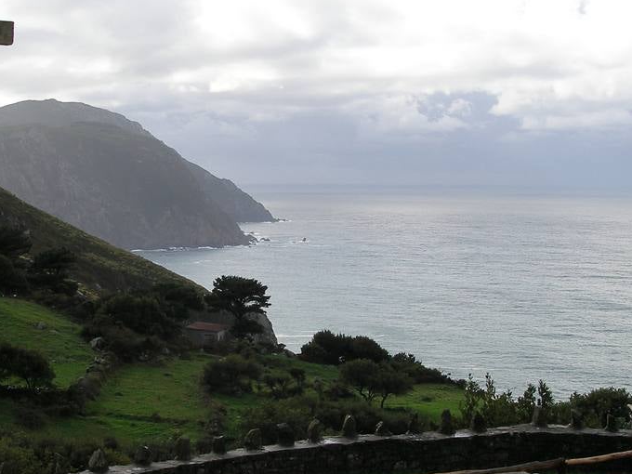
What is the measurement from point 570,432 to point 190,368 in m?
27.2

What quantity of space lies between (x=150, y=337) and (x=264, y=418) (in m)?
14.3

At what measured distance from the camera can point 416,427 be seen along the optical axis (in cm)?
1653

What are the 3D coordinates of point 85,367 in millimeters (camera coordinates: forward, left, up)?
(36829, 8878, -5042)

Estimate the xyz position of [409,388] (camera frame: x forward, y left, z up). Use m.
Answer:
(45.40, -4.37, -7.14)

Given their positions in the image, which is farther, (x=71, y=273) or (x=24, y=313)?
(x=71, y=273)

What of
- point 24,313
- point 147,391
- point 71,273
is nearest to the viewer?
point 147,391

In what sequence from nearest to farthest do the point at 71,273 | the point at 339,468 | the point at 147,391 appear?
the point at 339,468, the point at 147,391, the point at 71,273

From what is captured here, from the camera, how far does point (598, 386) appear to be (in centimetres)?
6288

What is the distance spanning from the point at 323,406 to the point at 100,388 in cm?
820

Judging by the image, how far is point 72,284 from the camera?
55.6 meters

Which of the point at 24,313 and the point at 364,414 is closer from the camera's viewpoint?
the point at 364,414

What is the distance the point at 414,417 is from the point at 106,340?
27.4 m

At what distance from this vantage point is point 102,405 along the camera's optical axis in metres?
32.6

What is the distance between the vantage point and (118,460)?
679 inches

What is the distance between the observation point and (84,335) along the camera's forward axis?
4280 cm

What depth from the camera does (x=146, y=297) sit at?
49.5 metres

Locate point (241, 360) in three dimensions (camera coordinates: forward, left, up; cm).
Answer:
(4218, 329, -541)

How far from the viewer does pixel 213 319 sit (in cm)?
6601

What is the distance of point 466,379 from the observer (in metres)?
63.1

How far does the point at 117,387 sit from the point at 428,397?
15.1 metres

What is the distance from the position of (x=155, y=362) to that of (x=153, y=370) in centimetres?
151

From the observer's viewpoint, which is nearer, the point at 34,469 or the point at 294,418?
the point at 34,469
